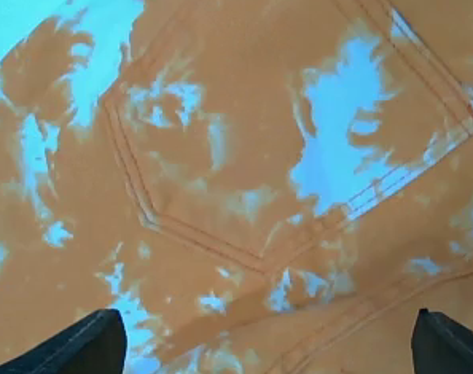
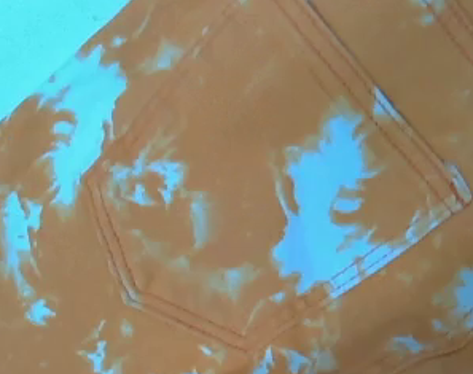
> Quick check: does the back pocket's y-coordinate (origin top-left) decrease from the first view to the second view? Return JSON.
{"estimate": "no"}
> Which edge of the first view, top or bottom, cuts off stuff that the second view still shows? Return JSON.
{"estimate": "top"}
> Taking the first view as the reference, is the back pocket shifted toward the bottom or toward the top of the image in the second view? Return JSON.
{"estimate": "toward the bottom"}
